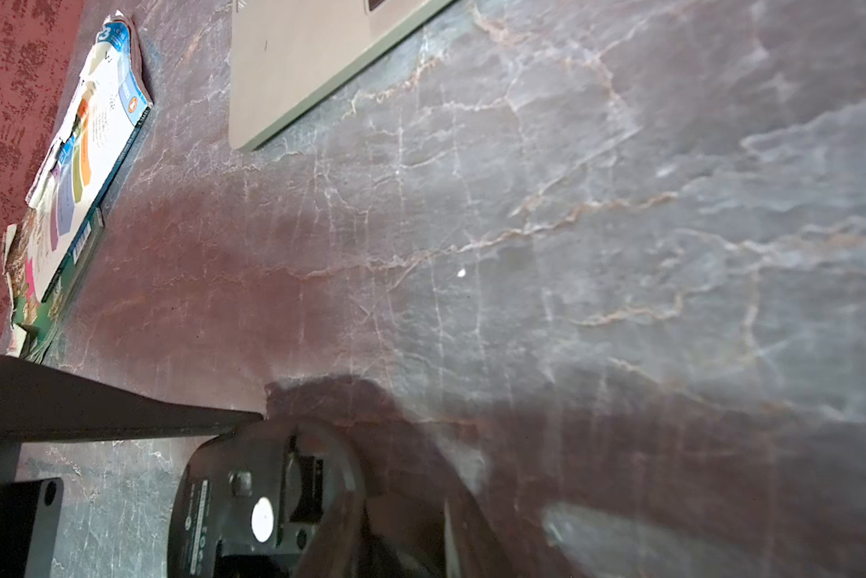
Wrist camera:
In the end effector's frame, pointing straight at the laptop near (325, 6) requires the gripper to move up.
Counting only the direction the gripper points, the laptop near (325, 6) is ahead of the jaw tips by 14 centimetres.
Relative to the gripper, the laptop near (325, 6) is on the left.
